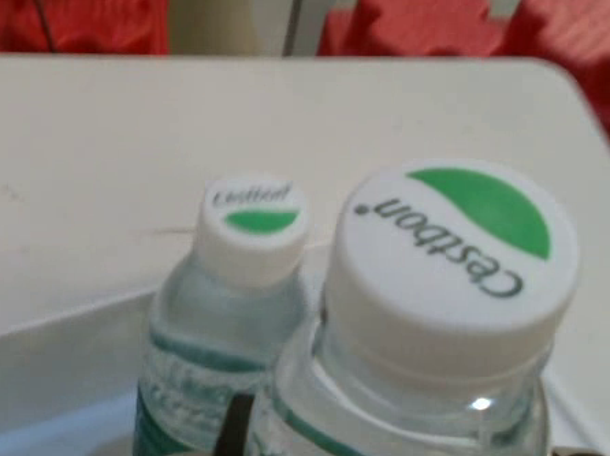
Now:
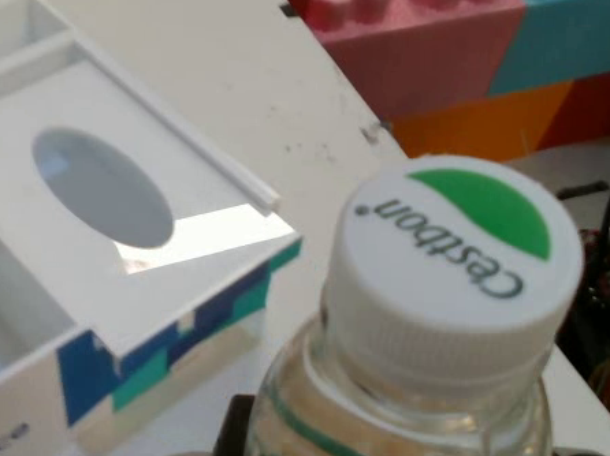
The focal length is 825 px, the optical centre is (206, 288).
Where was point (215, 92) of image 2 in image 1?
[576, 340]
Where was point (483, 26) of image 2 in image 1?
out of view
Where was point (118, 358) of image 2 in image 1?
out of view
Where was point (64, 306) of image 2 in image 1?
out of view
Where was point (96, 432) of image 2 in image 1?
out of view
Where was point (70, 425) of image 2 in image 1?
out of view
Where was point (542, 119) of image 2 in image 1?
out of view
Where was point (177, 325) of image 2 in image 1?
out of view
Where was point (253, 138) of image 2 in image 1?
out of view
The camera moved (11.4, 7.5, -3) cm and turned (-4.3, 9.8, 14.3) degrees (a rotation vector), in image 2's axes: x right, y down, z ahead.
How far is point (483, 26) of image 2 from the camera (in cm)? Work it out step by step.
Same point in image 1: out of view, so can't triangulate
Depth ≈ 102.5 cm
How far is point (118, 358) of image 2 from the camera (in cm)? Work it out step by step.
Same point in image 1: out of view, so can't triangulate
Depth ≈ 30.8 cm
